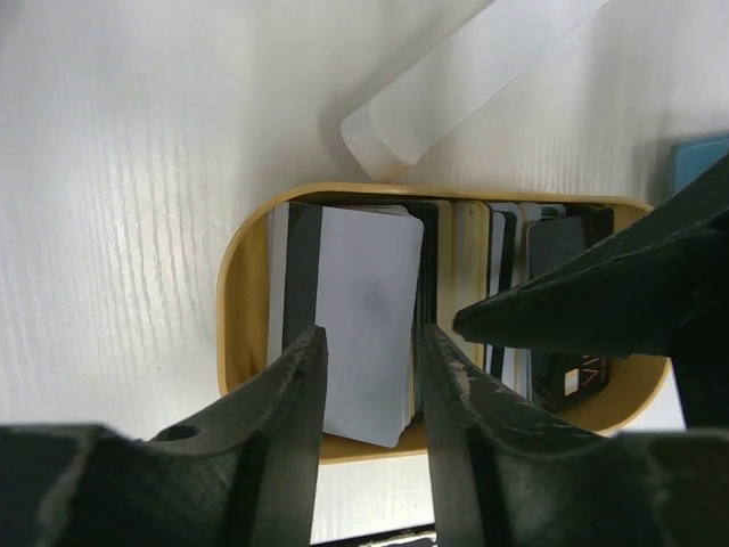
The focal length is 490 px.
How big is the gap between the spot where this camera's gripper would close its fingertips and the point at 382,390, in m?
0.039

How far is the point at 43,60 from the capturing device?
176mm

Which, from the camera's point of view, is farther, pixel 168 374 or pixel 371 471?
pixel 371 471

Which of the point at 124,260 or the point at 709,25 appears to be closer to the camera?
the point at 124,260

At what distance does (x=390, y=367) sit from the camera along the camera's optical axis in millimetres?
178

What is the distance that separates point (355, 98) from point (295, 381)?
139 mm

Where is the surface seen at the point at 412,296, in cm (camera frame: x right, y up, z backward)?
(1.7, -0.8, -16.9)

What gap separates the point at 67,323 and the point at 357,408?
11.7 centimetres

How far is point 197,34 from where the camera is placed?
7.29 inches

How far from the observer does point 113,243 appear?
0.627ft

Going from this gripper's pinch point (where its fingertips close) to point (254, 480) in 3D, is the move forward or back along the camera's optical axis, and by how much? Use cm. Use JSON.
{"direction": "back", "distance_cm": 8.3}

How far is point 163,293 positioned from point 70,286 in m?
0.033

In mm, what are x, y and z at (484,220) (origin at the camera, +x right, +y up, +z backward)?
(47, 21, -190)

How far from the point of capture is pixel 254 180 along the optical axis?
199mm

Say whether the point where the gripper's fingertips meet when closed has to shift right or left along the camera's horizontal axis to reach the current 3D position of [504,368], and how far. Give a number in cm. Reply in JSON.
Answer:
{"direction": "right", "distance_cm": 5.5}

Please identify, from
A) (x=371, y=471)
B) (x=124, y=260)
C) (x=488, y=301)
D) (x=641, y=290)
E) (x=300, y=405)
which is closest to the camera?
(x=300, y=405)

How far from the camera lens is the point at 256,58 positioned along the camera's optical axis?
0.191 m

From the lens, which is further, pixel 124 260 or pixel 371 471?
pixel 371 471

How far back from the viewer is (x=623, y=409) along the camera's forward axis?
0.715 ft

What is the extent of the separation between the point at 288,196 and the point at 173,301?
70 mm

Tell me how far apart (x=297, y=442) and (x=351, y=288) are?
82 millimetres

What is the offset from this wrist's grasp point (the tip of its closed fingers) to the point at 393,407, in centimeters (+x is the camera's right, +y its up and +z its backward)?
(0.8, -3.0, -3.1)

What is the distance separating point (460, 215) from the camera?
187 mm

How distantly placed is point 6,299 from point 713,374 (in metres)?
0.244

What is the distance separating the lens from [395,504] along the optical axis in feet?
0.788

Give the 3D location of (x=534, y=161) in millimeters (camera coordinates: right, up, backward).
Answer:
(79, 52, -225)

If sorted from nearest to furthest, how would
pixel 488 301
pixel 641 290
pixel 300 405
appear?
pixel 300 405
pixel 641 290
pixel 488 301
